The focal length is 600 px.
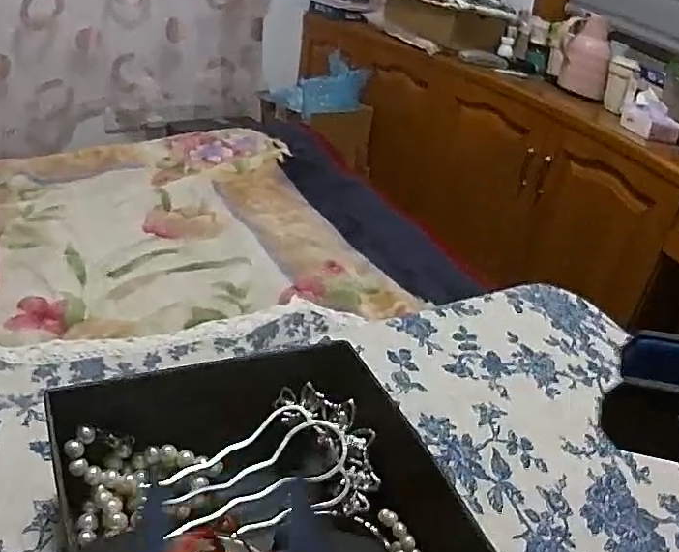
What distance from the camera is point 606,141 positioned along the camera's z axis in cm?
128.3

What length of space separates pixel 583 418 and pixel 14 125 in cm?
193.7

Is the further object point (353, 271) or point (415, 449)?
point (353, 271)

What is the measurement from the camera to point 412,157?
1.818 metres

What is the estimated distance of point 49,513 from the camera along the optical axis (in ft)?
0.691

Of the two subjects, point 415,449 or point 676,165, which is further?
point 676,165

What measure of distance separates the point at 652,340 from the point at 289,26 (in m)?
2.226

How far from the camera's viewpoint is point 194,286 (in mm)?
863

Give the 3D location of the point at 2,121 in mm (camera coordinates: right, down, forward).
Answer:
(-1077, -542, 1688)

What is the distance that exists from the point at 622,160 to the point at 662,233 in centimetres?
18.7

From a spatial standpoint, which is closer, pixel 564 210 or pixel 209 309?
pixel 209 309

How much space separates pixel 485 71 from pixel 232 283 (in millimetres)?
1089

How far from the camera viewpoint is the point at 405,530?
20.9 cm

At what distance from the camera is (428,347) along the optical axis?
0.360 metres

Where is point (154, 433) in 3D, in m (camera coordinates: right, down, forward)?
(-0.074, 0.063, 0.225)

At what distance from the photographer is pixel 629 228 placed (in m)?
1.264

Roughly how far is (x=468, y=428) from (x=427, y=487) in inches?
4.22

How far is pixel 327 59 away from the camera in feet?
6.851

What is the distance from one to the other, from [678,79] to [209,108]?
156.7 centimetres

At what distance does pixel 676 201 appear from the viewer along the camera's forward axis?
115.7cm

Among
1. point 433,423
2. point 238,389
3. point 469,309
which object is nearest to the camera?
point 238,389

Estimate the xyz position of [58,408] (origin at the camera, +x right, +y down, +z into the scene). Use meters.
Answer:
(-0.104, 0.049, 0.201)

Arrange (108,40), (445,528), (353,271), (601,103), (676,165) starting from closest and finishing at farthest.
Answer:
1. (445,528)
2. (353,271)
3. (676,165)
4. (601,103)
5. (108,40)
